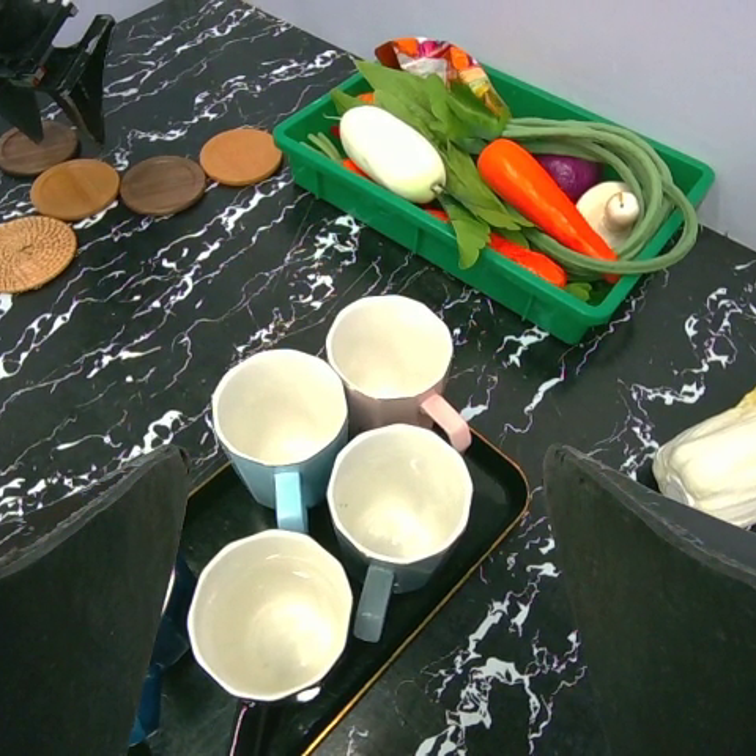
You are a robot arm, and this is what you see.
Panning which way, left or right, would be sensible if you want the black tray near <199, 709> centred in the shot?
left
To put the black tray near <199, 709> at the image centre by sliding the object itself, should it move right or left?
right
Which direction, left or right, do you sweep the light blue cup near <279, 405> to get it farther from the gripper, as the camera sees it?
left
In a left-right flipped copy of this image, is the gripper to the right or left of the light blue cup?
left
